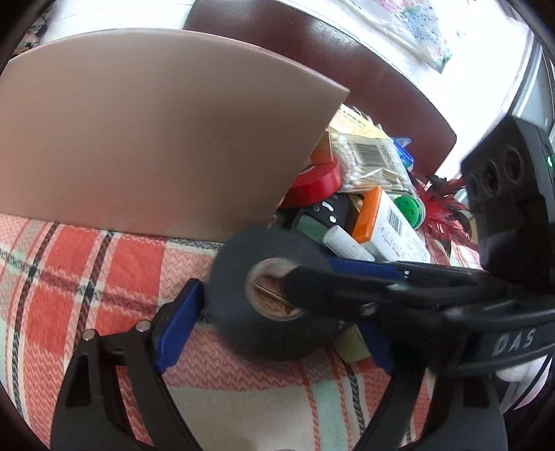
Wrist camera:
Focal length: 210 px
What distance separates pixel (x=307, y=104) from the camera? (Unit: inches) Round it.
3 in

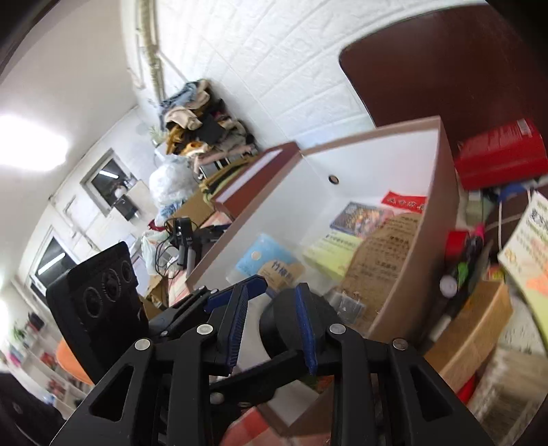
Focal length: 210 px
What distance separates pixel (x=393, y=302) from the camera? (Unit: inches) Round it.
3 in

